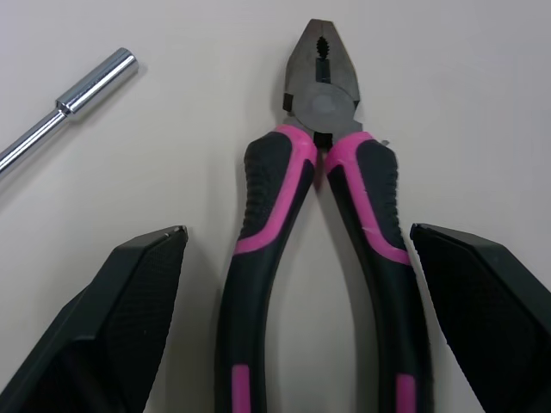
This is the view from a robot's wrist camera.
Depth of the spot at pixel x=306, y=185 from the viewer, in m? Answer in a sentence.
The spot at pixel x=306, y=185 has a depth from the camera of 0.104 m.
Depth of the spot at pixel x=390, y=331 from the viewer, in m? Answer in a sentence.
The spot at pixel x=390, y=331 has a depth from the camera of 0.082 m.
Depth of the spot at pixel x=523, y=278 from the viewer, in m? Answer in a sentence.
The spot at pixel x=523, y=278 has a depth from the camera of 0.063 m.
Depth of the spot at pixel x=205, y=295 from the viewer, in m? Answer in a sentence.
The spot at pixel x=205, y=295 has a depth from the camera of 0.099 m.
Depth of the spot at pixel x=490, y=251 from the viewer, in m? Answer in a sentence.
The spot at pixel x=490, y=251 has a depth from the camera of 0.069 m.
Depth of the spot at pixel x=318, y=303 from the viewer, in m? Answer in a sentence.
The spot at pixel x=318, y=303 has a depth from the camera of 0.099 m.
